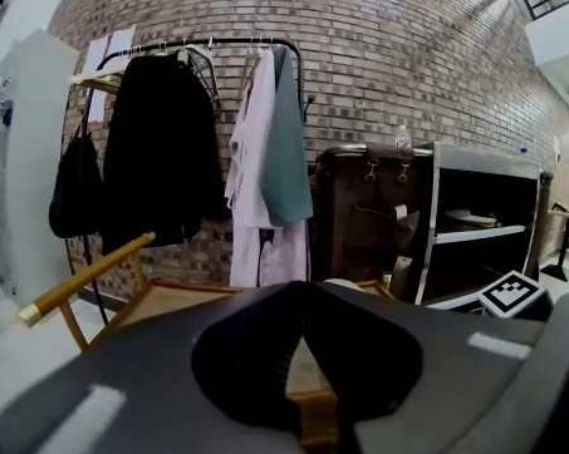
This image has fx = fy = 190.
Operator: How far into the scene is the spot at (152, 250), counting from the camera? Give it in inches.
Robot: 39.6
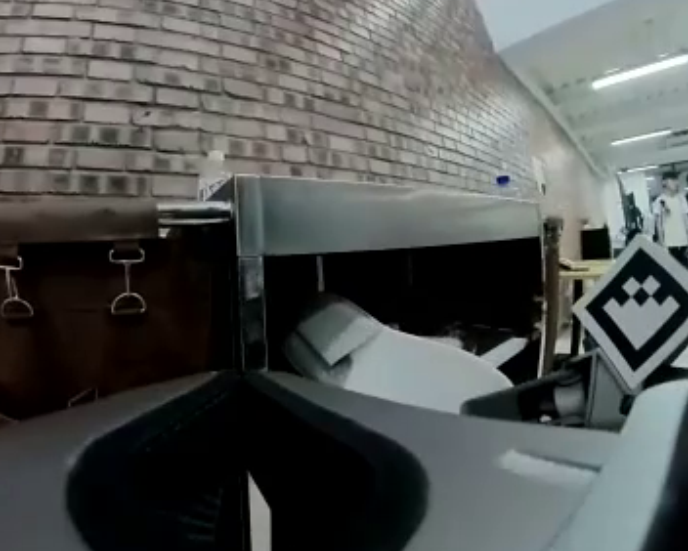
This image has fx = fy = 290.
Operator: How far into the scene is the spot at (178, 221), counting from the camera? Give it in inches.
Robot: 8.9
